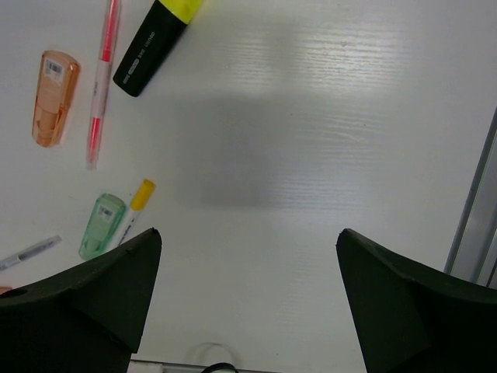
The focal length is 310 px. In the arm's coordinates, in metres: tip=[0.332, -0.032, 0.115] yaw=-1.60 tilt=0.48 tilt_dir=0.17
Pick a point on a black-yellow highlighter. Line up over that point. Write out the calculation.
Black-yellow highlighter: at (168, 19)
Going straight down, the gripper lands at: (264, 158)
Offset right in the picture ≈ -0.070 m
Offset up in the picture ≈ 0.108 m
Picture right, in the arm's axes = (cos(yaw), sin(yaw)) = (cos(-1.60), sin(-1.60)) = (-0.029, -1.000)
Picture up, in the arm's axes = (-sin(yaw), cos(yaw)) = (1.000, -0.029)
Move = offset right × picture right + offset up × picture up = -0.070 × (-0.029, -1.000) + 0.108 × (1.000, -0.029) = (0.110, 0.067) m
New position = tip + move = (0.332, -0.032) + (0.110, 0.067) = (0.442, 0.035) m
Length of the move = √(0.110² + 0.067²) = 0.129 m
Lined up to begin with (within 0.02 m)? 0.129 ≥ 0.02, so no
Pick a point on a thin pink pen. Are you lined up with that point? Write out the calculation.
Thin pink pen: at (109, 35)
Going straight down, the gripper lands at: (264, 158)
Offset right in the picture ≈ -0.123 m
Offset up in the picture ≈ 0.099 m
Picture right, in the arm's axes = (cos(yaw), sin(yaw)) = (cos(-1.60), sin(-1.60)) = (-0.029, -1.000)
Picture up, in the arm's axes = (-sin(yaw), cos(yaw)) = (1.000, -0.029)
Move = offset right × picture right + offset up × picture up = -0.123 × (-0.029, -1.000) + 0.099 × (1.000, -0.029) = (0.103, 0.120) m
New position = tip + move = (0.332, -0.032) + (0.103, 0.120) = (0.435, 0.088) m
Length of the move = √(0.103² + 0.120²) = 0.158 m
Lined up (within 0.02 m)? 0.158 ≥ 0.02, so no
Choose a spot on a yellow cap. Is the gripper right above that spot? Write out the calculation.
Yellow cap: at (147, 188)
Going straight down, the gripper lands at: (264, 158)
Offset right in the picture ≈ -0.110 m
Offset up in the picture ≈ -0.031 m
Picture right, in the arm's axes = (cos(yaw), sin(yaw)) = (cos(-1.60), sin(-1.60)) = (-0.029, -1.000)
Picture up, in the arm's axes = (-sin(yaw), cos(yaw)) = (1.000, -0.029)
Move = offset right × picture right + offset up × picture up = -0.110 × (-0.029, -1.000) + (-0.031) × (1.000, -0.029) = (-0.028, 0.111) m
New position = tip + move = (0.332, -0.032) + (-0.028, 0.111) = (0.304, 0.079) m
Length of the move = √((-0.028)² + 0.111²) = 0.114 m
Lined up (within 0.02 m)? 0.114 ≥ 0.02, so no
